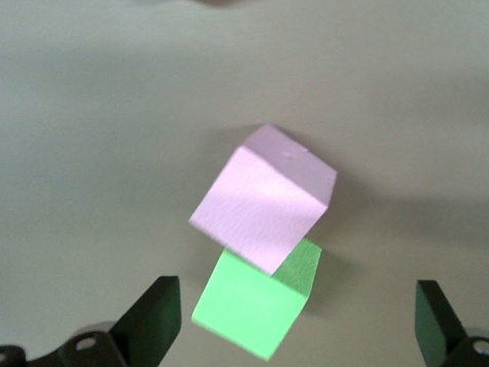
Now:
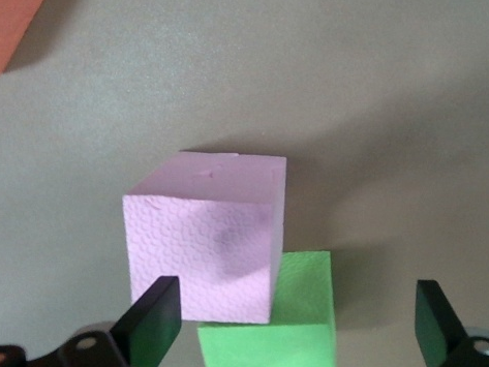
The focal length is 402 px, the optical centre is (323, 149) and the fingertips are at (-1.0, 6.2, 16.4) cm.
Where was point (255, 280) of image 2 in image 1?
[283, 246]
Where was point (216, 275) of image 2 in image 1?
[261, 227]
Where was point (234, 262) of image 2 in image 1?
[277, 226]
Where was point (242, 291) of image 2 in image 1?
[270, 247]
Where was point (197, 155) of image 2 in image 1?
[281, 135]
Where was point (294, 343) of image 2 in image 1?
[276, 297]
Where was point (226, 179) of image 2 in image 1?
[299, 168]
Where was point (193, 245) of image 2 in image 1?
[259, 200]
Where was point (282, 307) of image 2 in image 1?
[282, 270]
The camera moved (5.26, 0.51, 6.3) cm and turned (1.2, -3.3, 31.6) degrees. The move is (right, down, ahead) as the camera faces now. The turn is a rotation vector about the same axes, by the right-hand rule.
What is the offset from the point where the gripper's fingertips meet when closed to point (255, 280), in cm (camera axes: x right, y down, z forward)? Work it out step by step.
In image 1: (283, 246)
Lens distortion: small
Without the rotation = (283, 246) rotated by (-1.2, 3.3, -31.6) degrees = (364, 255)
Parallax in x = 364 − 255 = 109 px
Pixels from centre = 364 − 323 = 41 px
Depth = (focal length × move right − pixels from centre × move ahead) ÷ parallax = (402 × 5.26 − 41 × 6.3) ÷ 109 = (2114.52 − 258.3) ÷ 109 = 1856.22 ÷ 109 = 17.0 cm
Right of the camera = (x − centre x) × depth ÷ focal length = (255 − 323) × 17.0 ÷ 402 = -2.9 cm
Down from the camera = (y − centre y) × depth ÷ focal length = (280 − 149) × 17.0 ÷ 402 = 5.5 cm
Offset = (right, down, depth) − fingertips = (-2.9, 5.5, 17.0) − (-1.0, 6.2, 16.4) = (-1.9, -0.7, 0.6) cm
Is that point where the fingertips would close? maybe
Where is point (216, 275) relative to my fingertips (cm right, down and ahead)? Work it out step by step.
In image 1: (261, 227)
Lens distortion: small
Without the rotation = (261, 227) rotated by (-1.2, 3.3, -31.6) degrees = (335, 250)
Parallax in x = 335 − 216 = 119 px
Pixels from centre = 335 − 323 = 12 px
Depth = (focal length × move right − pixels from centre × move ahead) ÷ parallax = (402 × 5.26 − 12 × 6.3) ÷ 119 = (2114.52 − 75.6) ÷ 119 = 2038.92 ÷ 119 = 17.1 cm
Right of the camera = (x − centre x) × depth ÷ focal length = (216 − 323) × 17.1 ÷ 402 = -4.6 cm
Down from the camera = (y − centre y) × depth ÷ focal length = (275 − 149) × 17.1 ÷ 402 = 5.4 cm
Offset = (right, down, depth) − fingertips = (-4.6, 5.4, 17.1) − (-1.0, 6.2, 16.4) = (-3.6, -0.8, 0.7) cm
Is that point where the fingertips would close? maybe
